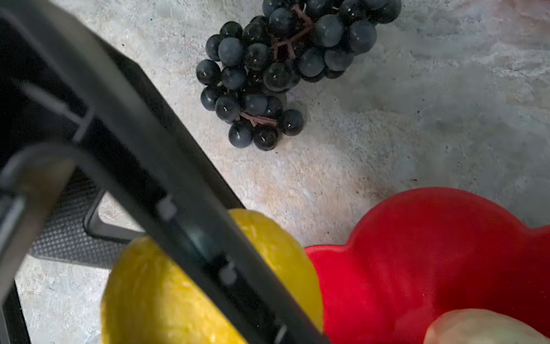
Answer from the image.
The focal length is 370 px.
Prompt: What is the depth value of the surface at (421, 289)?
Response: 24.2 cm.

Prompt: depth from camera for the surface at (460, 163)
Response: 27.1 cm.

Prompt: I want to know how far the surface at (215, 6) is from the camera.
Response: 31.3 cm.

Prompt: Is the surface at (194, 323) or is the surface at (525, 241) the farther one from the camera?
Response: The surface at (525, 241).

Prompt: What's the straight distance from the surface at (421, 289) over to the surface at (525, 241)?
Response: 5.8 cm.

